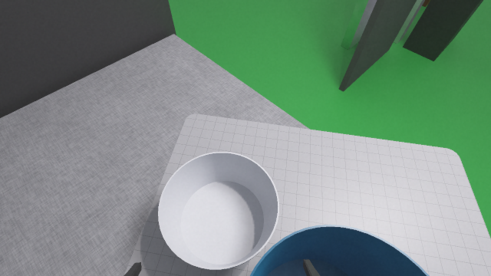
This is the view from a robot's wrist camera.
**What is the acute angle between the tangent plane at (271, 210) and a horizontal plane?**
79°

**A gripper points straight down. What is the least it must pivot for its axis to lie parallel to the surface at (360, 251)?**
4°

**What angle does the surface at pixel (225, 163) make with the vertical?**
10°

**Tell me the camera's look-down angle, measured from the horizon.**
55°

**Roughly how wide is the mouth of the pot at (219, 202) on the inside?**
11.7 cm

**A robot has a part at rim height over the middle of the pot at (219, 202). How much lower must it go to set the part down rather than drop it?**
5.2 cm

